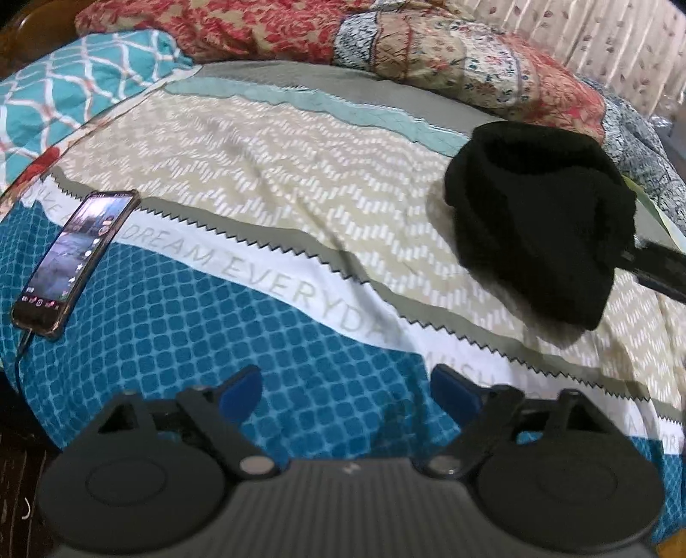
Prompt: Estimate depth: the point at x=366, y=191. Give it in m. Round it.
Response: 0.30 meters.

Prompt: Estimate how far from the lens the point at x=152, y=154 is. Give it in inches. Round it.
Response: Roughly 12 inches.

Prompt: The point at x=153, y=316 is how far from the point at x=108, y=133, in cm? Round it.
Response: Around 36 centimeters.

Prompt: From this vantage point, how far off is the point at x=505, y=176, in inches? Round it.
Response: Somewhere near 10 inches.

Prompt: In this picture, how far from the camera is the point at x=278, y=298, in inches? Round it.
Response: That's 8 inches.

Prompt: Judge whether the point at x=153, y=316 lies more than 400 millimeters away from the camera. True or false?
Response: False.

